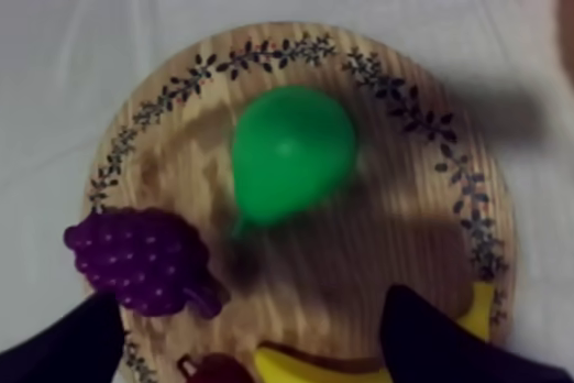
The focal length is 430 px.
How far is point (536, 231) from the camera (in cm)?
20.9
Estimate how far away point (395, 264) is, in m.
0.23
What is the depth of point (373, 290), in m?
0.24
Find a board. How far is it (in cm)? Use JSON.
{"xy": [405, 220], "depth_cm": 23.0}
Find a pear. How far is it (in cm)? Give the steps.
Pixel: (291, 154)
Edges: (289, 86), (299, 212)
Apparent size = √((299 - 289)² + (212 - 86)²) = 126 px
Actual size ≈ 6.4 cm
Distance = focal length · actual size / apparent size = 430 · 6.4 / 126 = 21.8 cm
